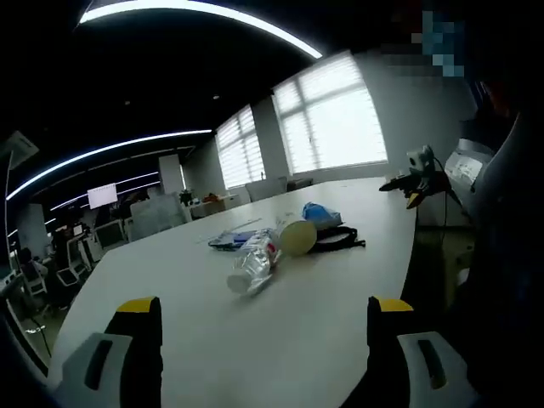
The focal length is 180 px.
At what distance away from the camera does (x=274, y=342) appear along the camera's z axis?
0.489 ft

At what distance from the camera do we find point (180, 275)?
34.4 centimetres

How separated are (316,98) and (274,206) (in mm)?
2396

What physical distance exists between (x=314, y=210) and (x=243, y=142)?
419.6 cm

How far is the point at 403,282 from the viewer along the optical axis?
0.174m

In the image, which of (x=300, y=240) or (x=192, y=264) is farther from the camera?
(x=192, y=264)

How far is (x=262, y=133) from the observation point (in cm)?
348.3

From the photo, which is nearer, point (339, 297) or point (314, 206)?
point (339, 297)

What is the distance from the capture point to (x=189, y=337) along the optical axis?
16.3 centimetres

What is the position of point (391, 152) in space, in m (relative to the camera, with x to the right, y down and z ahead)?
(1.587, -0.822, 1.835)

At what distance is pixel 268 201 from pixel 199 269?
1.006m

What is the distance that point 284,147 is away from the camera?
3151 mm

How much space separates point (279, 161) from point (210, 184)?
10.573ft

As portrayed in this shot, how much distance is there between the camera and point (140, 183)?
5006mm

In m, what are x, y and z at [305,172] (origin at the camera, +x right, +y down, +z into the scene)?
(0.629, -0.754, 3.001)

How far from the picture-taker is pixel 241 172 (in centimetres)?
450.7

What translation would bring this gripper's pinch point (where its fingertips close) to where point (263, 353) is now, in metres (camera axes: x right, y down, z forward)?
(-0.002, 0.081, 0.012)

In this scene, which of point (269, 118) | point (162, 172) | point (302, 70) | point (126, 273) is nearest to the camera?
point (126, 273)

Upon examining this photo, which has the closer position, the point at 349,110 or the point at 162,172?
the point at 349,110

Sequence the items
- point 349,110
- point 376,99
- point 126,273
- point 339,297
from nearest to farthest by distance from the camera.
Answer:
point 339,297
point 126,273
point 376,99
point 349,110

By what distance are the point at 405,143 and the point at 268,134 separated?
2.551 meters

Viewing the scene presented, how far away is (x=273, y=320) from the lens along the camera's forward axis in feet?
0.601

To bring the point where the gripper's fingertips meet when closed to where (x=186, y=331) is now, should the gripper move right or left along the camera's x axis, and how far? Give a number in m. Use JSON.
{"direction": "left", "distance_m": 0.101}

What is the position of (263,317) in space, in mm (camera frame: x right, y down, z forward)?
(-6, 121, 191)

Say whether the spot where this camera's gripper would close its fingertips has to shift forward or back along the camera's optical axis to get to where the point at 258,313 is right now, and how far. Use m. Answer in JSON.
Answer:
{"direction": "forward", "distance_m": 0.075}

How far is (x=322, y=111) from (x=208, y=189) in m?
4.572

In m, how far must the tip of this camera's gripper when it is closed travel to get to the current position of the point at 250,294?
0.139
